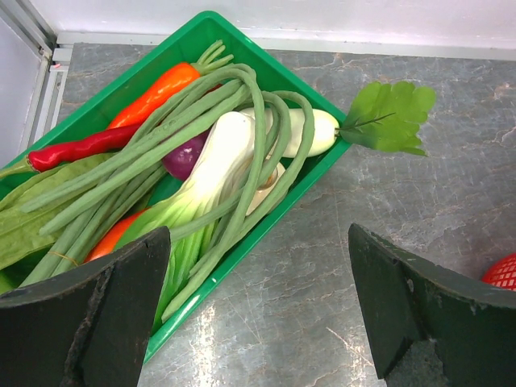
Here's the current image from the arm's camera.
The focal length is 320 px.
Moving rightward in the image from the orange pepper @ (154, 97), is the gripper heading toward or away from the red chili @ (73, 148)?
Answer:
away from
If a hand at the photo's centre retreats from the orange pepper @ (154, 97), does it go right or left?
Answer:
right
Which vertical edge of the picture, left or right, is nearest to the green leaf @ (391, 117)?
Answer:
right
A mislabeled point sits on the red chili @ (73, 148) although it was supposed to mark the green leaf @ (391, 117). Is the mistake an offset to the left or right?
Answer:
left
Which side, left or right, should the arm veer to avoid clipping the tray @ (154, 68)?
Answer:
right
